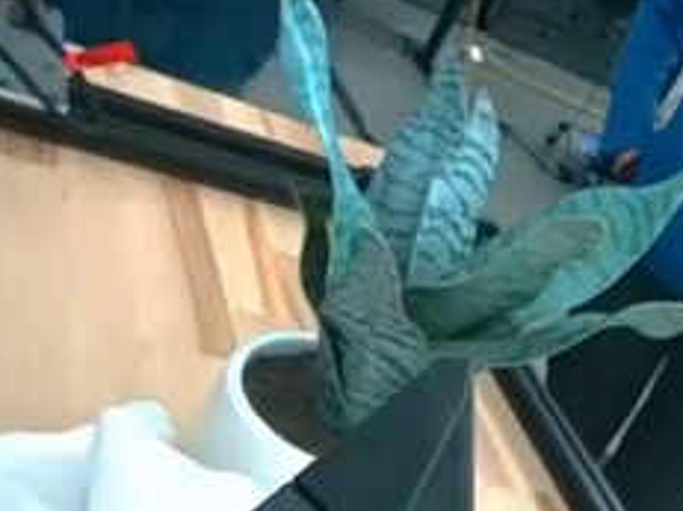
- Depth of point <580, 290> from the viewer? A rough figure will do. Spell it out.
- thirty-four centimetres
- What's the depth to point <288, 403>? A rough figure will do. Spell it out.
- forty-one centimetres
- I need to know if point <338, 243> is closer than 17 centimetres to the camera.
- no
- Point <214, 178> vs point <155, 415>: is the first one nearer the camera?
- no
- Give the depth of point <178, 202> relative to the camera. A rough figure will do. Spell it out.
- sixty-seven centimetres
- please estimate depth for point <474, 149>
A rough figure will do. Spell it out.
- thirty-nine centimetres
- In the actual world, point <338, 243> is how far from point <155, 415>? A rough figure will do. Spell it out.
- thirteen centimetres
